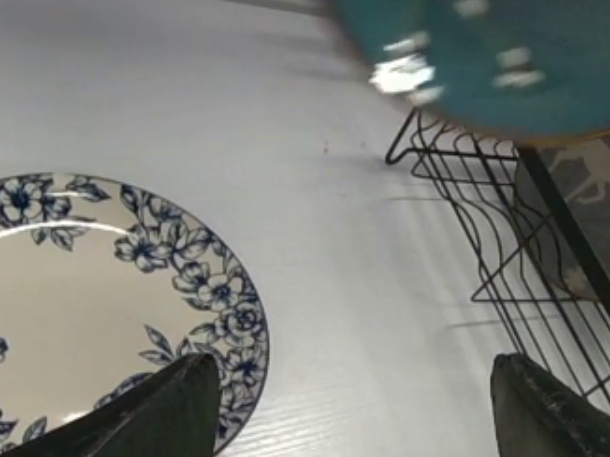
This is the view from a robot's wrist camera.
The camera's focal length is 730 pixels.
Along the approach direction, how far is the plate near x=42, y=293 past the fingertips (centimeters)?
About 19 cm
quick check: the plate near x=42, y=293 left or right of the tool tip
Left
